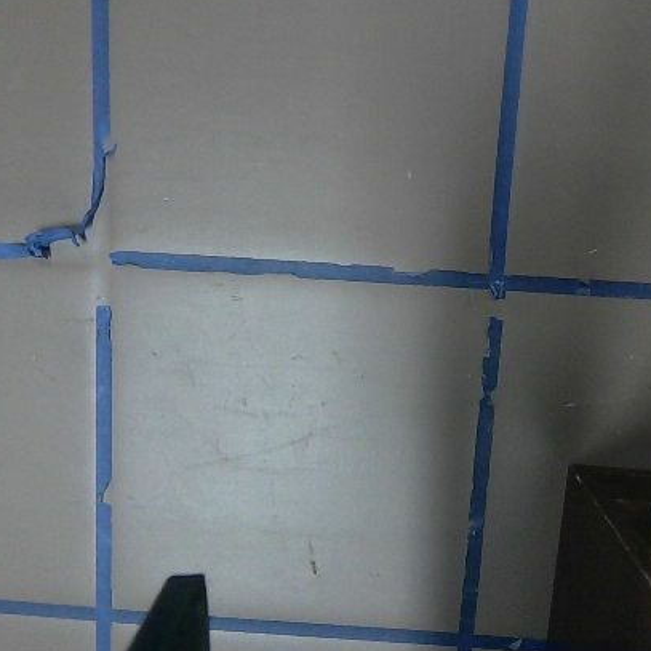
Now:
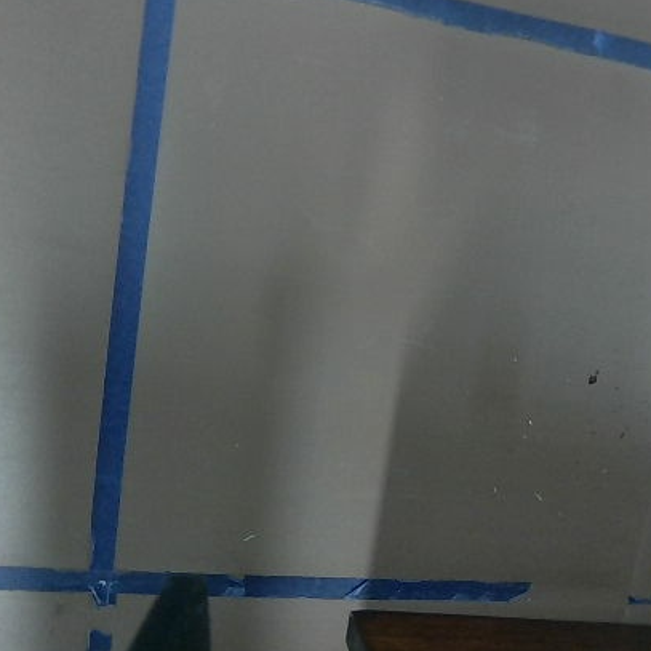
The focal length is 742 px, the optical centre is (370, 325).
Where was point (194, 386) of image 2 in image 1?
[555, 143]
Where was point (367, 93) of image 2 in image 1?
out of view
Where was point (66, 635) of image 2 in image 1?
[473, 320]
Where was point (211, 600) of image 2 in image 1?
[568, 297]
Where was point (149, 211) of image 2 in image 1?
[526, 25]
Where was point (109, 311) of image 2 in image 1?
[501, 93]
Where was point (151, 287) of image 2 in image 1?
[527, 75]
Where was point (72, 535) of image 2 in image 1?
[478, 248]
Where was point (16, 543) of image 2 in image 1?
[444, 253]
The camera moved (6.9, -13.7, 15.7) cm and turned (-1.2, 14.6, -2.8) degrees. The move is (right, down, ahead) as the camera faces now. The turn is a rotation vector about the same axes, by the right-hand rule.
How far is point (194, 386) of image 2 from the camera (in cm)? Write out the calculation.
In image 1: (555, 143)
Lens distortion: small
With the camera's turn undone = (555, 143) rotated by (1.2, -14.6, 2.8) degrees = (371, 137)
Disparity in y = 137 - 386 = -249 px
Pixels from centre = 137 - 325 = -188 px
Depth = (focal length * move down - pixels from centre * move ahead) / disparity = (742 * (-13.7) - (-188) * 15.7) / (-249) = (-10165.4 - (-2951.6)) / (-249) = -7213.8 / (-249) = 29.0 cm
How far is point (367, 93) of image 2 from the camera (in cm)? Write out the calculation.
In image 1: out of view, so can't triangulate
Depth by eye ≈ 28.0 cm
